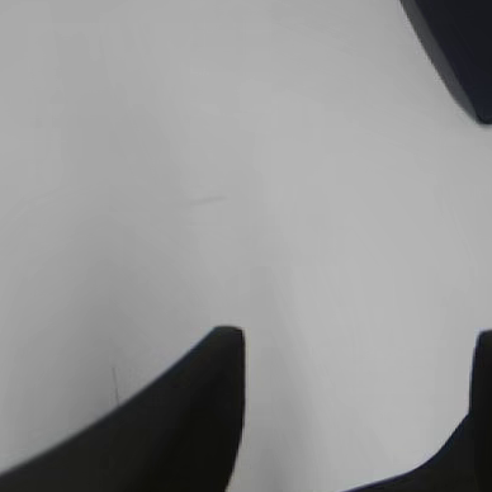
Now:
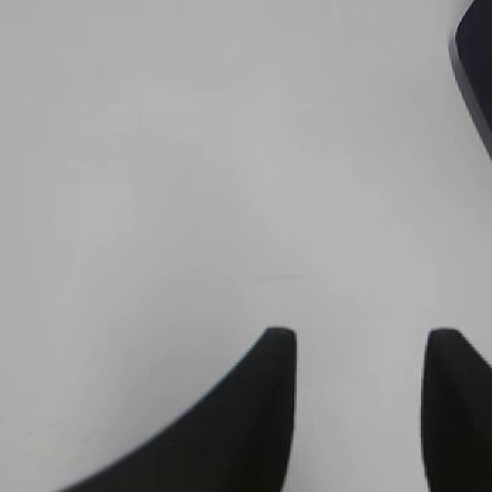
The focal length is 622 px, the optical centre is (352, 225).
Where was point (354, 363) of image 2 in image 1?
[296, 286]
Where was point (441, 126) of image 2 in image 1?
[368, 11]
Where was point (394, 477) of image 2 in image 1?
[347, 397]
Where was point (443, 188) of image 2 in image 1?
[375, 84]
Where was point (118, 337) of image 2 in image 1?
[34, 286]
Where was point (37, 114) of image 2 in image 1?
out of view
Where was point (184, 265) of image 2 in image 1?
[97, 197]
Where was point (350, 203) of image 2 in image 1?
[276, 110]
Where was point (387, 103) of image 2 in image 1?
out of view
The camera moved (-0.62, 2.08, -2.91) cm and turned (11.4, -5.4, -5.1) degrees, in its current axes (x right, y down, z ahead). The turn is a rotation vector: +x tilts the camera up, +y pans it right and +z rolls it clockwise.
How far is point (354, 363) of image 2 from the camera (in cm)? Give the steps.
Same point in image 1: (296, 286)
Lens distortion: small
Corrected for the turn = (296, 286) rotated by (-11.4, 5.4, 5.1) degrees = (343, 412)
Parallax in y = 412 - 363 = 49 px
Pixels from centre = 412 - 225 = 187 px
Depth = (focal length · move down - pixels from centre · move ahead) / parallax = (622 · 2.08 - 187 · (-2.91)) / 49 = (1293.76 - (-544.17)) / 49 = 1837.93 / 49 = 37.5 cm
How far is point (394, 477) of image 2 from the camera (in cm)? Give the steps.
Same point in image 1: (347, 397)
Lens distortion: small
Corrected for the turn = (347, 397) rotated by (-11.4, 5.4, 5.1) degrees = (385, 542)
Parallax in y = 542 - 477 = 65 px
Pixels from centre = 542 - 225 = 317 px
Depth = (focal length · move down - pixels from centre · move ahead) / parallax = (622 · 2.08 - 317 · (-2.91)) / 65 = (1293.76 - (-922.47)) / 65 = 2216.23 / 65 = 34.1 cm
